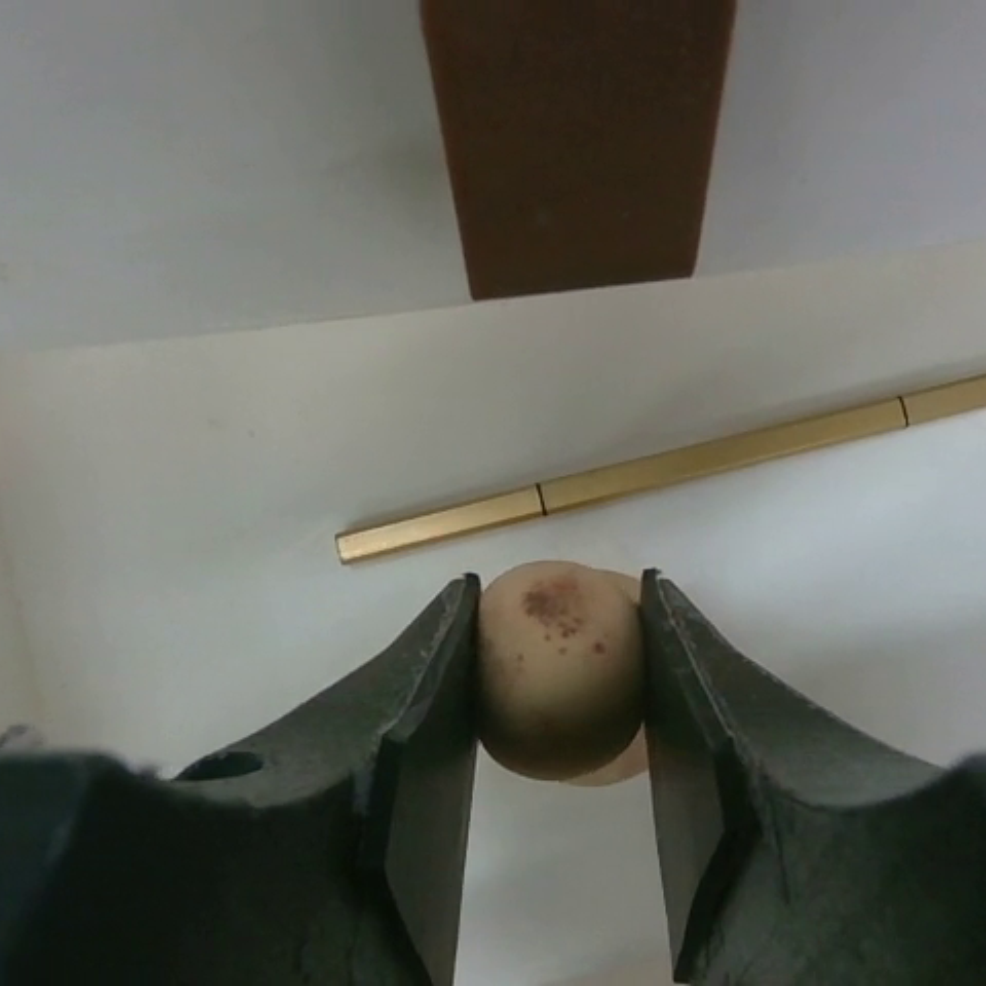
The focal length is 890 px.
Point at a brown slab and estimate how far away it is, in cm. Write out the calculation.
Pixel: (576, 134)
Endpoints: (444, 149), (713, 149)
Size in pixels = 713 - 444 = 269 px
Actual size ≈ 2.0 cm
Depth = focal length * actual size / size in pixels = 890 * 2.0 / 269 = 6.6 cm
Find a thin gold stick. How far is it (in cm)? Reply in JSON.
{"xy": [711, 459], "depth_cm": 17.5}
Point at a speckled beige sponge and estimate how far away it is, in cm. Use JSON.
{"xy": [557, 689], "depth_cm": 11.9}
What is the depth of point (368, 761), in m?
0.075
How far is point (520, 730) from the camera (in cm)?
12.0
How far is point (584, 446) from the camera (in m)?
0.176
